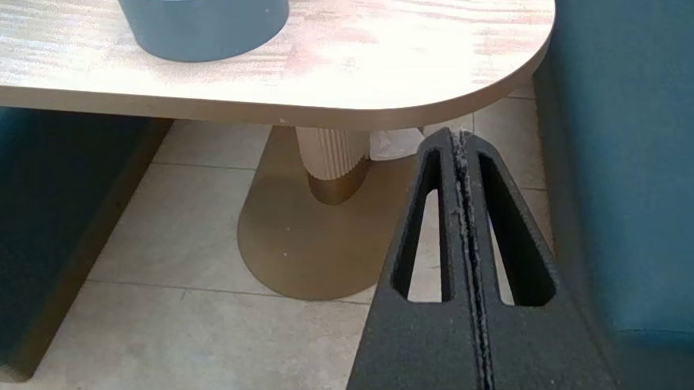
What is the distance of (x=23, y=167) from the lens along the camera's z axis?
0.89 m

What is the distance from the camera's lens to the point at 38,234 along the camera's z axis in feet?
3.10

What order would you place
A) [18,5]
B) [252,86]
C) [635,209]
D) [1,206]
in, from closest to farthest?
[252,86], [18,5], [635,209], [1,206]

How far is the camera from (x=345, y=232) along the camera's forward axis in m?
1.16

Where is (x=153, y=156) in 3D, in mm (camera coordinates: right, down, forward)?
(-478, -98, 1336)

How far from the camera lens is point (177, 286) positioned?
1106 mm

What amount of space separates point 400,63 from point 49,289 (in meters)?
0.89

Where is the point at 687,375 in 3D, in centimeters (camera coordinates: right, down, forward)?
(42.1, 22.5, 59.9)

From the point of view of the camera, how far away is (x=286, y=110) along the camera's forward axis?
1.146 ft

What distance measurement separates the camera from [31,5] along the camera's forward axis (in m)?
0.44

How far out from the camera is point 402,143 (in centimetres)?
128.6

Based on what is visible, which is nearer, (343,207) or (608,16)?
(608,16)

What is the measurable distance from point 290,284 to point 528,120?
30.24 inches

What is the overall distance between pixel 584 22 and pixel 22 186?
3.279ft

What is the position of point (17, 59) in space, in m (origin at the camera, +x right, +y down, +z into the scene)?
(-0.239, -0.100, 0.396)

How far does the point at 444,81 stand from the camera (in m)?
0.35

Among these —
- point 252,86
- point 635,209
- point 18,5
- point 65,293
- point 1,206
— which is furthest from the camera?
point 65,293

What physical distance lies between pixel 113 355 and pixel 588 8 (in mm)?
1106

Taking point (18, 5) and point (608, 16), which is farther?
point (608, 16)

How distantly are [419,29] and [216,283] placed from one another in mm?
840

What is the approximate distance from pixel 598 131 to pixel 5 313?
96.9 centimetres

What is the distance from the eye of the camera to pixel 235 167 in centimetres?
129.8

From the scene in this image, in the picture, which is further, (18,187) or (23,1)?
(18,187)
